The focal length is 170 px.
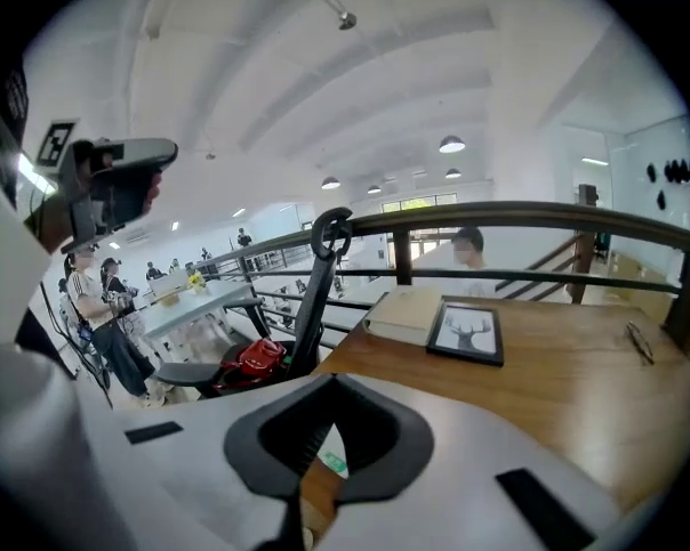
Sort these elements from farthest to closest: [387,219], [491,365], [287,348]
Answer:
1. [287,348]
2. [387,219]
3. [491,365]

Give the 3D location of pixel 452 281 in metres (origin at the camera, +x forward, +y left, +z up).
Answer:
(0.587, -0.403, -0.018)

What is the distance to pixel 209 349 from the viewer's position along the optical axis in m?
1.60

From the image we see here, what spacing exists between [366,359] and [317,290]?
0.20 m

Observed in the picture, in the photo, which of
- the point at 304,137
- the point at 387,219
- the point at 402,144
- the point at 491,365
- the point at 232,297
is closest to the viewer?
the point at 491,365

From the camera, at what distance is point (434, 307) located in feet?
1.34

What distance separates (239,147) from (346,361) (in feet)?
16.55

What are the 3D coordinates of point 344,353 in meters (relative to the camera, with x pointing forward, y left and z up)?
(0.362, 0.001, -0.173)

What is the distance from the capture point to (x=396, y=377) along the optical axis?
10.89 inches

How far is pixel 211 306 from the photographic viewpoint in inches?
36.82

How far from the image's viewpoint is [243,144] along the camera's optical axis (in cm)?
318.0

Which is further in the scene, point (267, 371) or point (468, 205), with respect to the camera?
point (267, 371)

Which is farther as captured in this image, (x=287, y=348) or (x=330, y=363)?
(x=287, y=348)

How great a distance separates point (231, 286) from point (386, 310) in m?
1.26

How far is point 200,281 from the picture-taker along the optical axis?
1.32 meters

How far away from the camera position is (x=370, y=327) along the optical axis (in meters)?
0.41

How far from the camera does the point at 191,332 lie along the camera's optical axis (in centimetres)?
209.3

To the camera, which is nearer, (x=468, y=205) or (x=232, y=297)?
(x=468, y=205)

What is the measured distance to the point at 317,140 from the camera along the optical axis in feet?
12.58

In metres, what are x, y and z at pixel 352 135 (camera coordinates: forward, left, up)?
(3.832, -0.217, 3.665)

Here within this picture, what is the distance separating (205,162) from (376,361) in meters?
5.09

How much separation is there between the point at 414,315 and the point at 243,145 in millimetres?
4996

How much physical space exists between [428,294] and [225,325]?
2.34 m
